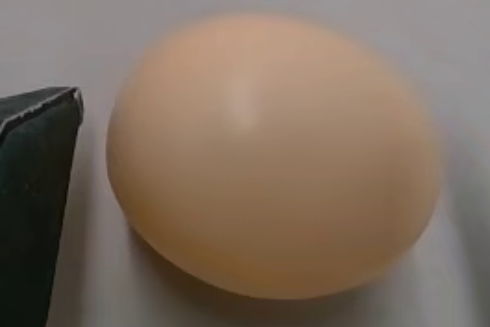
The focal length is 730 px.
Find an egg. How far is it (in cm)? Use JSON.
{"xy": [272, 152], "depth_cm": 8.6}
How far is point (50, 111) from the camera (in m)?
0.088
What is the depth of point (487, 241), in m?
0.117
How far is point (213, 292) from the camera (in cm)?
10.5
